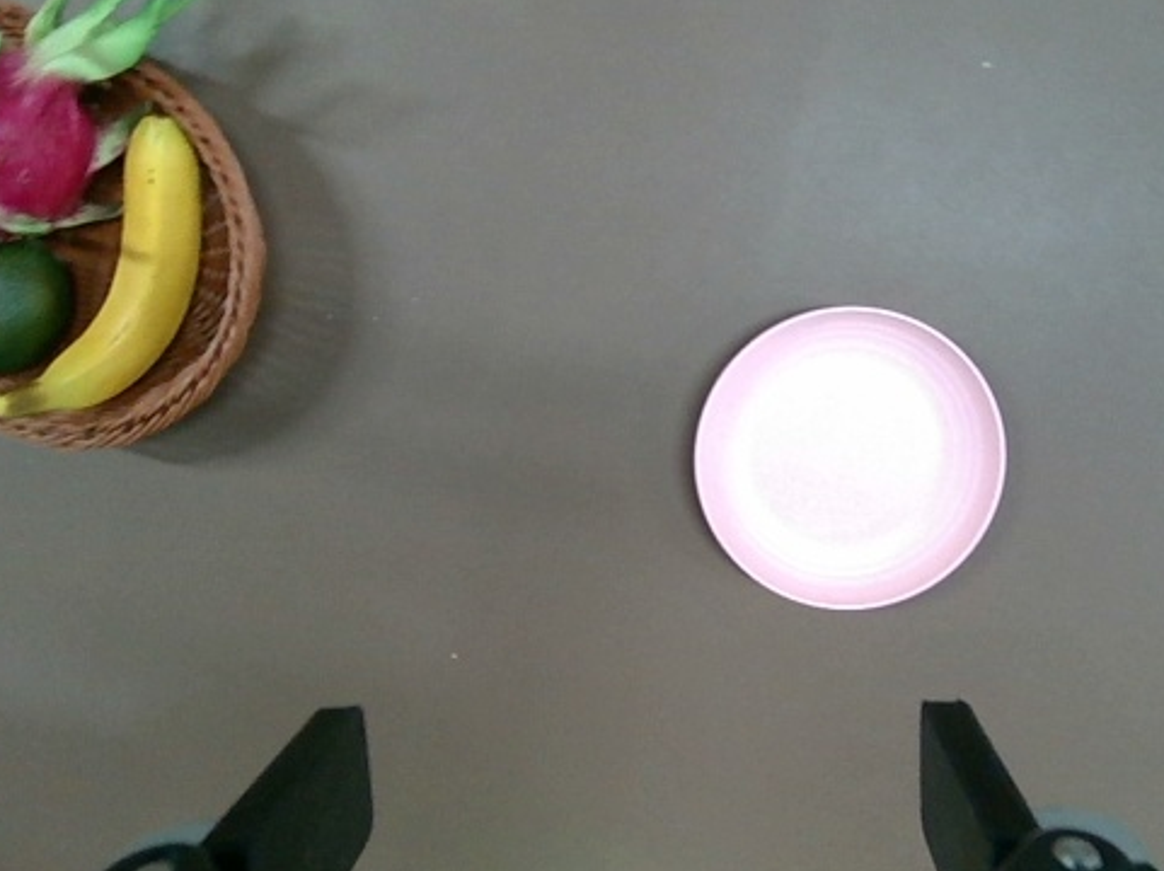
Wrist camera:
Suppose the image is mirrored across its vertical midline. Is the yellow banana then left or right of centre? Right
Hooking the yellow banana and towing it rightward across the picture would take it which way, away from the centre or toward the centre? Toward the centre
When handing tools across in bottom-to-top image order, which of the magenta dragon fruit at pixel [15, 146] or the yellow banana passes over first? The yellow banana
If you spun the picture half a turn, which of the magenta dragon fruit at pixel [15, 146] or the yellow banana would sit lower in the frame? The magenta dragon fruit
